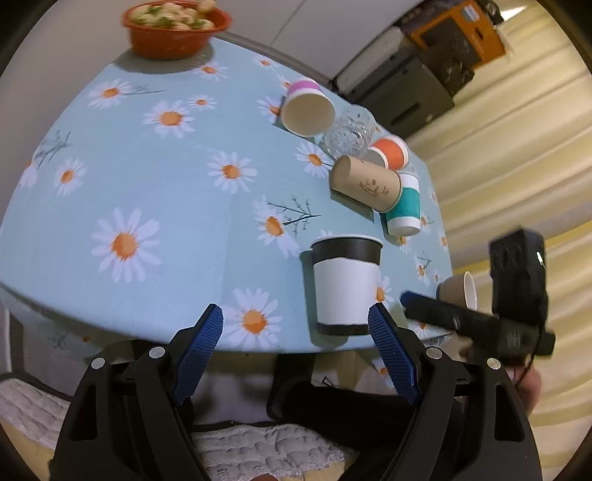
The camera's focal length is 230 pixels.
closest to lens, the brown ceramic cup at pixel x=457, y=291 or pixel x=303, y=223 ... pixel x=303, y=223
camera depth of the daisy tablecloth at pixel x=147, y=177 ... 0.177 m
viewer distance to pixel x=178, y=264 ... 0.176 m
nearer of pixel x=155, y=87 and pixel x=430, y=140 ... pixel x=155, y=87
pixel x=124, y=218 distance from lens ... 0.157 m
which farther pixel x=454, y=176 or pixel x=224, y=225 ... pixel x=454, y=176
